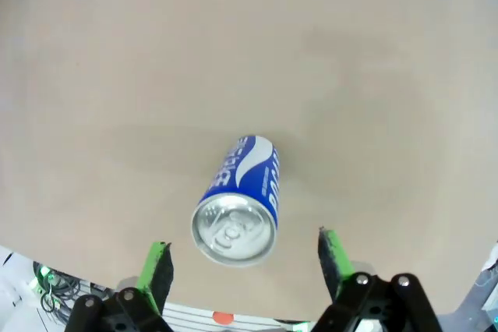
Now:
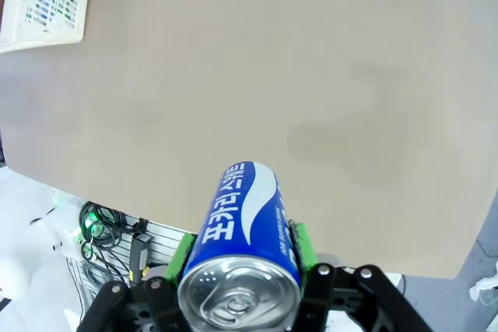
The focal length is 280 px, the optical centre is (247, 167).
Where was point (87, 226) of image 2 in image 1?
[44, 274]
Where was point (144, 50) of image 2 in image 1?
[43, 87]
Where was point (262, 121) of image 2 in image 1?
[198, 172]
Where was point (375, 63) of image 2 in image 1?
[355, 75]
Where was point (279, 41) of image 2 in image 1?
[208, 56]
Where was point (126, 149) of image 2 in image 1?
[50, 209]
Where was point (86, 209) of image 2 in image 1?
hidden
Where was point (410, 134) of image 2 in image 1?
[406, 170]
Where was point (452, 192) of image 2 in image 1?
[456, 230]
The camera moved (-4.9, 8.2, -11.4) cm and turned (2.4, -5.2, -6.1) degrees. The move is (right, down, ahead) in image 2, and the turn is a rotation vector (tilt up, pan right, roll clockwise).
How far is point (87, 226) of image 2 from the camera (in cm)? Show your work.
In image 1: (44, 274)
Lens distortion: too large to triangulate
Depth by eye ≈ 69.1 cm
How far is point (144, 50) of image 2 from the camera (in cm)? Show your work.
In image 1: (43, 87)
Lens distortion: too large to triangulate
Depth by eye ≈ 42.0 cm
